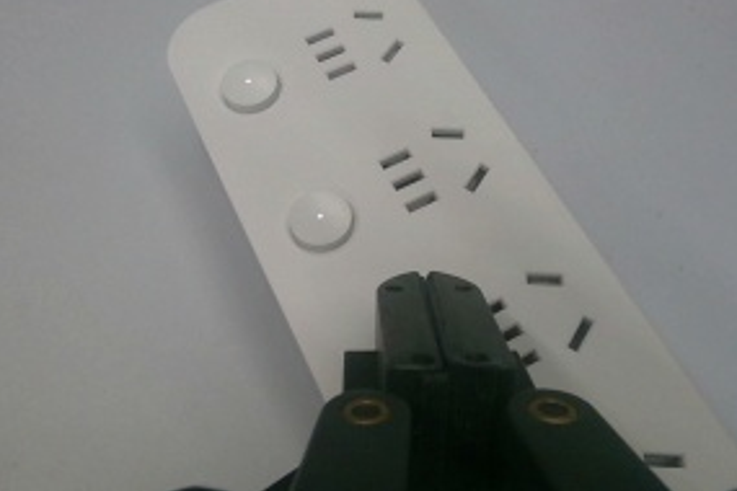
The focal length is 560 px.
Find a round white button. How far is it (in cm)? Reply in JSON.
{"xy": [249, 83], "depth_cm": 13.6}
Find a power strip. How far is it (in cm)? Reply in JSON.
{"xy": [384, 179], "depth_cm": 12.8}
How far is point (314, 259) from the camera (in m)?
0.122
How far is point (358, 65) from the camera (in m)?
0.139
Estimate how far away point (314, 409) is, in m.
0.143
